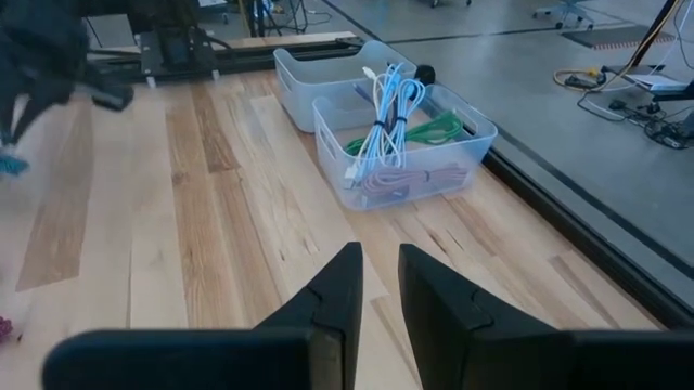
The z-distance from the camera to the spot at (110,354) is thirty-five millimetres.
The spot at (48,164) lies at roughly four hundred thirty millimetres from the camera.
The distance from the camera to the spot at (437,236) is three hundred eighty-eight millimetres.
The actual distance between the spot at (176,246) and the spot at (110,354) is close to three hundred fifty-three millimetres.
